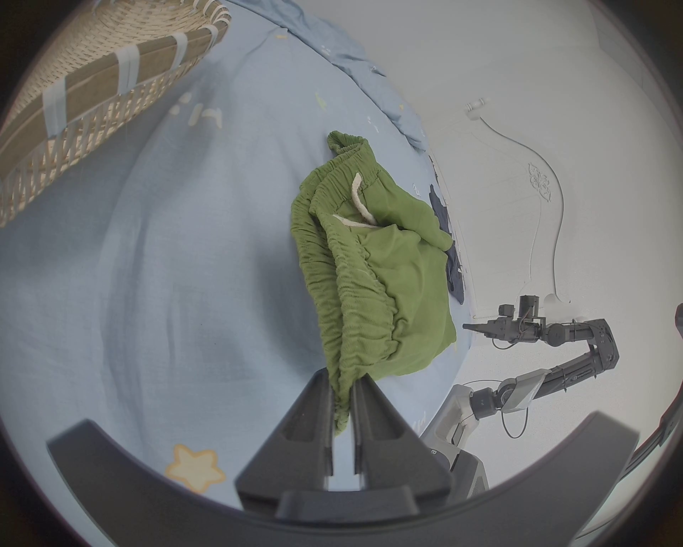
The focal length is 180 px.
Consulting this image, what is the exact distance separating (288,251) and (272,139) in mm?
116

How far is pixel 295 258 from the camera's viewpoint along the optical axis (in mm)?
146

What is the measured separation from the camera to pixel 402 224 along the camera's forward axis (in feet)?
0.647

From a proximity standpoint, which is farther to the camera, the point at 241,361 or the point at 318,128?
the point at 318,128

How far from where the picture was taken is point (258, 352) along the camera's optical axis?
0.358ft

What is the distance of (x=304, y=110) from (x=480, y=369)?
896mm

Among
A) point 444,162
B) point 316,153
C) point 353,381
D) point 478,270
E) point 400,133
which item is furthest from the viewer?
point 444,162

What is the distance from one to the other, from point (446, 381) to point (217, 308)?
0.511 metres

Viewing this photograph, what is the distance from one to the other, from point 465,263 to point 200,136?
1.073m

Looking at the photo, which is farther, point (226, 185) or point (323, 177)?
point (323, 177)

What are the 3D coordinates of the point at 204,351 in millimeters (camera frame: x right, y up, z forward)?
(-78, -44, 85)

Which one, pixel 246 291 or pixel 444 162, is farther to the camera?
pixel 444 162

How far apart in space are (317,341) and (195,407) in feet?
0.324

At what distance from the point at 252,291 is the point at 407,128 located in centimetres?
86.1

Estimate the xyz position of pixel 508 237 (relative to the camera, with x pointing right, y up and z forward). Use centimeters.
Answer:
(82.2, 17.8, 70.7)

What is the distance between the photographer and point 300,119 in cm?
18.7

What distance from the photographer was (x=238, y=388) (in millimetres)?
93

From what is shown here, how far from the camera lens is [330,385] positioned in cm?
7.6

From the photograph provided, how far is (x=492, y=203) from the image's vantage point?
764 millimetres

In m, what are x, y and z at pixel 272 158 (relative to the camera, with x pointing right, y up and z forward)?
(-0.063, 0.105, 0.146)

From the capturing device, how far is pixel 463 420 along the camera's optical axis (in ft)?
1.154

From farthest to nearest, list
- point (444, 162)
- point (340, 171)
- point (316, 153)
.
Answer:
point (444, 162)
point (316, 153)
point (340, 171)

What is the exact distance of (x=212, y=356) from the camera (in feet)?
0.289
